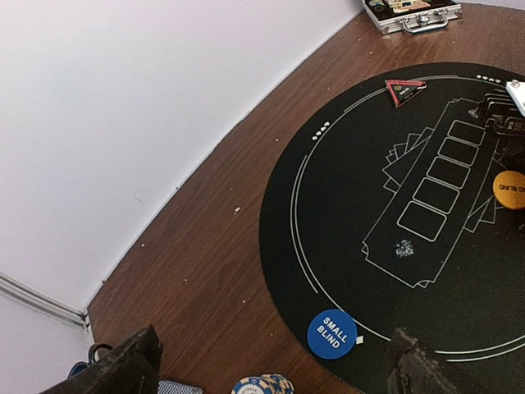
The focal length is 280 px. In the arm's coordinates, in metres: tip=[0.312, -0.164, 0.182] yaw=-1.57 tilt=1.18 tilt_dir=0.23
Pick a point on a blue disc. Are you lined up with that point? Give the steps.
Blue disc: at (332, 332)
Where the gripper would land if lowered vertically: (361, 372)
Gap right in the picture ≈ -0.023 m
Gap up in the picture ≈ 0.043 m
Picture right, in the arm's axes = (cos(yaw), sin(yaw)) = (cos(-1.57), sin(-1.57)) = (0.001, -1.000)
Picture up, in the arm's axes = (-sin(yaw), cos(yaw)) = (1.000, 0.001)
Move = gap right * picture right + gap up * picture up = -0.023 * (0.001, -1.000) + 0.043 * (1.000, 0.001) = (0.043, 0.023) m
Goal = tip + move = (0.312, -0.164) + (0.043, 0.023) = (0.355, -0.141) m
Distance to move = sqrt(0.043^2 + 0.023^2) = 0.049 m
Lined up (within 0.02 m)? 0.049 >= 0.02, so no
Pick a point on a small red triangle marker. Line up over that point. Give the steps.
Small red triangle marker: at (402, 90)
Where the gripper would land if lowered vertically: (361, 372)
Gap right in the picture ≈ 0.143 m
Gap up in the picture ≈ 0.354 m
Picture right, in the arm's axes = (cos(yaw), sin(yaw)) = (cos(-1.57), sin(-1.57)) = (0.001, -1.000)
Picture up, in the arm's axes = (-sin(yaw), cos(yaw)) = (1.000, 0.001)
Move = gap right * picture right + gap up * picture up = 0.143 * (0.001, -1.000) + 0.354 * (1.000, 0.001) = (0.354, -0.143) m
Goal = tip + move = (0.312, -0.164) + (0.354, -0.143) = (0.666, -0.307) m
Distance to move = sqrt(0.354^2 + (-0.143)^2) = 0.382 m
Lined up to begin with (within 0.02 m)? 0.382 >= 0.02, so no
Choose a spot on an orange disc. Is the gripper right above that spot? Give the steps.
Orange disc: at (509, 184)
Where the gripper would land if lowered vertically: (361, 372)
Gap right in the picture ≈ 0.200 m
Gap up in the picture ≈ 0.142 m
Picture right, in the arm's axes = (cos(yaw), sin(yaw)) = (cos(-1.57), sin(-1.57)) = (0.001, -1.000)
Picture up, in the arm's axes = (-sin(yaw), cos(yaw)) = (1.000, 0.001)
Move = gap right * picture right + gap up * picture up = 0.200 * (0.001, -1.000) + 0.142 * (1.000, 0.001) = (0.142, -0.200) m
Goal = tip + move = (0.312, -0.164) + (0.142, -0.200) = (0.454, -0.364) m
Distance to move = sqrt(0.142^2 + (-0.200)^2) = 0.245 m
Lined up (within 0.02 m)? 0.245 >= 0.02, so no
